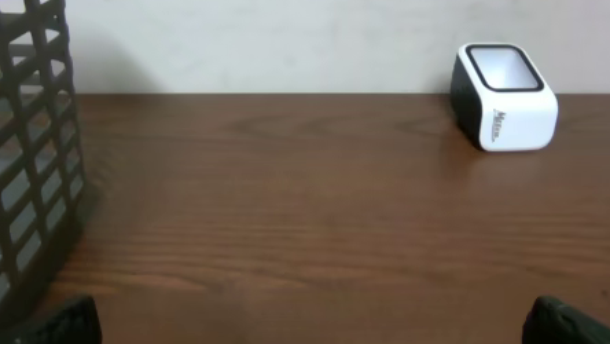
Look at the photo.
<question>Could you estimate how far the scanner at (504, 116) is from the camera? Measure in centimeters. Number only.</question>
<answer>47.2</answer>
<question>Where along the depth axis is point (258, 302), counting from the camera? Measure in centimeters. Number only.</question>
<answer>31.5</answer>
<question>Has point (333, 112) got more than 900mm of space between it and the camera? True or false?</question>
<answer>False</answer>
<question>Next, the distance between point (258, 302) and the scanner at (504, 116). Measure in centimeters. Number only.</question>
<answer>32.8</answer>
